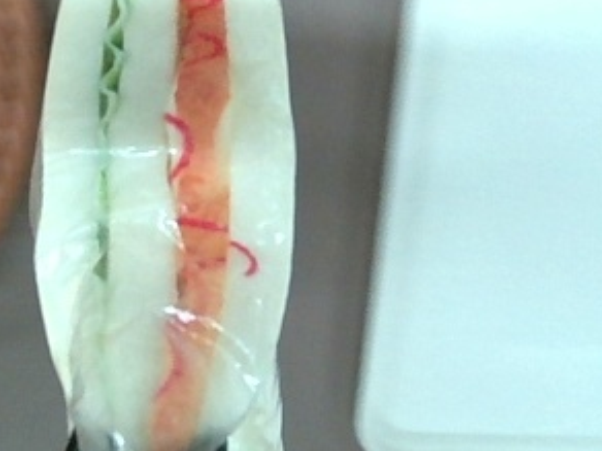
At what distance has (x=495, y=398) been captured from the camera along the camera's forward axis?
16.30 inches

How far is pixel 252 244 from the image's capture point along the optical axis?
0.482 ft

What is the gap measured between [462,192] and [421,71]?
0.060 meters

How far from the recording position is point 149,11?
0.158 m

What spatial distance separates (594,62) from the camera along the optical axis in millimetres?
351

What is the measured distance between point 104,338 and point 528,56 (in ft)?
0.862

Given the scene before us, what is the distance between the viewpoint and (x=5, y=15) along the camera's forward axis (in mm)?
262

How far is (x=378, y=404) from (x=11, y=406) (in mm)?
182

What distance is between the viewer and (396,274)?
15.02 inches

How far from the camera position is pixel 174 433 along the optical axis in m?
0.136

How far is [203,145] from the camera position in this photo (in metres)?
0.149

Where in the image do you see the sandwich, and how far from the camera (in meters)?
[163, 200], 0.146 meters

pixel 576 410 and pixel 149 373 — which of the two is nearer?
pixel 149 373

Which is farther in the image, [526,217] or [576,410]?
[576,410]

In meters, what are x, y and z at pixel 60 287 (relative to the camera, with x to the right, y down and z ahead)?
(-0.043, 0.011, 0.141)

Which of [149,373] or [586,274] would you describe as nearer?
[149,373]

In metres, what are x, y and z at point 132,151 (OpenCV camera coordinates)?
(-0.032, -0.014, 0.147)

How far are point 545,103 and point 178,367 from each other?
0.864 feet
